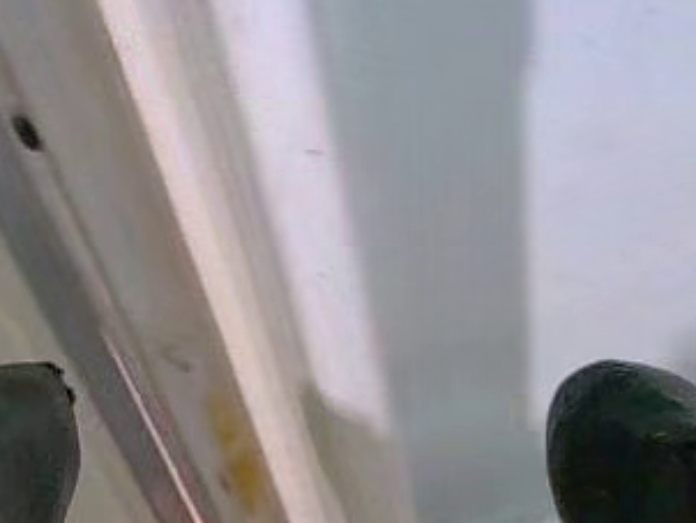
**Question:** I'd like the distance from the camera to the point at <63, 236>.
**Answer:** 24.4 centimeters

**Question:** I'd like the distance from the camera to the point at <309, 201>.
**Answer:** 15.9 centimeters

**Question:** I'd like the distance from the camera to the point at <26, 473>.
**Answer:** 8.0 centimeters

